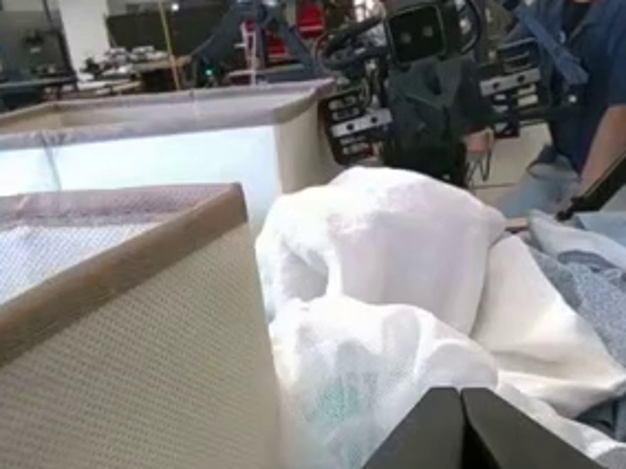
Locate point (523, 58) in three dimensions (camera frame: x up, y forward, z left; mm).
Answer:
(142, 572, -171)

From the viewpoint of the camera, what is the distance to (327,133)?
590 millimetres

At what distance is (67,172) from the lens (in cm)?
47.4

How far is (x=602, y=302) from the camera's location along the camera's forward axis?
442 millimetres

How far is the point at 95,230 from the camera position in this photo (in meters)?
0.241

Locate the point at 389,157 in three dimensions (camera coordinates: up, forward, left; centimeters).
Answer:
(6.2, 58.5, -6.4)

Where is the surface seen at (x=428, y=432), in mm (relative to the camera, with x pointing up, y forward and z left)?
(-24, 83, -14)

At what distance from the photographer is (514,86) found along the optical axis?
0.576m

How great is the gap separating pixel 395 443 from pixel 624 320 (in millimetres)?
396

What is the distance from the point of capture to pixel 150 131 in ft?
1.511

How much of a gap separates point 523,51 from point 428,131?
0.110 m

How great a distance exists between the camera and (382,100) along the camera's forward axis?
1.876ft

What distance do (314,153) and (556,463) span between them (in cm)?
49.1

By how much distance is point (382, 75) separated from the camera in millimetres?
579

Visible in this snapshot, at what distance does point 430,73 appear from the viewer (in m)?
0.564
